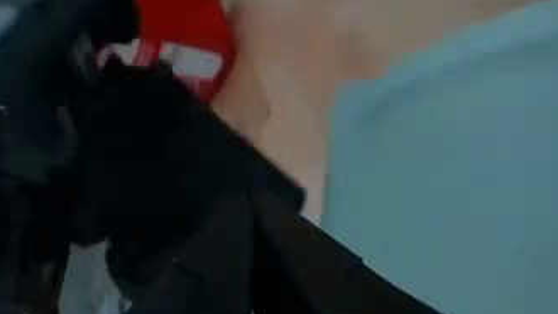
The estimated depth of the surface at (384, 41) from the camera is 331 mm.
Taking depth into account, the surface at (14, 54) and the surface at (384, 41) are 225 mm apart.
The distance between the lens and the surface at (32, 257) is 201 mm.
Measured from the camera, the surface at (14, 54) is 163 mm away.
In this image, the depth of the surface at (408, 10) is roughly 313 mm.
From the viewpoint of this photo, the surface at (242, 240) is 81 mm away.
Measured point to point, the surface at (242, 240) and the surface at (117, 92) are 143 mm apart.
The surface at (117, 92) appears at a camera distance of 206 mm.
